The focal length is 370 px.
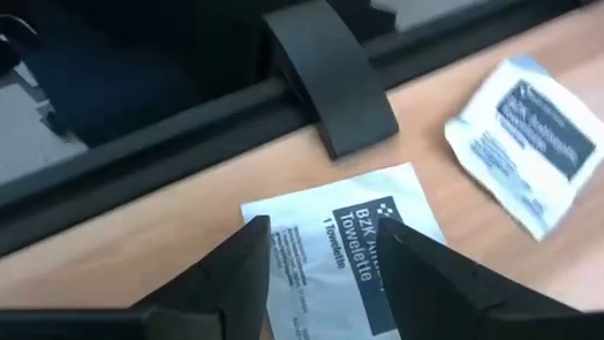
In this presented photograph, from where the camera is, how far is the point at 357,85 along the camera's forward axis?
4.95 inches

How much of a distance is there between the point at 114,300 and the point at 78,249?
0.018 m

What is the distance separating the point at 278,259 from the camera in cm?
11.1

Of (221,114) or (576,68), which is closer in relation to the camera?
(221,114)

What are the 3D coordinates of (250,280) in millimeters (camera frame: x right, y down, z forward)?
(-11, 23, 76)

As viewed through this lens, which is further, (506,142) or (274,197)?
(506,142)

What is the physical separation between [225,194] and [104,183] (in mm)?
37

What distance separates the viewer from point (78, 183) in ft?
0.366

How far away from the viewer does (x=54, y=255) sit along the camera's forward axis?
4.11 inches

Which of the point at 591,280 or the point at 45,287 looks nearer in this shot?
the point at 45,287

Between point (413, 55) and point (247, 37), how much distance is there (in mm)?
63

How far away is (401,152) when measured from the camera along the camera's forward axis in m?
0.129

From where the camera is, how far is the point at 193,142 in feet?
0.393

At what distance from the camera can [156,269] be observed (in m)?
0.107

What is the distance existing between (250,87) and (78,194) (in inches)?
2.48

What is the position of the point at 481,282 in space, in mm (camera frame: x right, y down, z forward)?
(32, 20, 68)

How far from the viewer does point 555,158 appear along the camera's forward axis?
0.137 meters
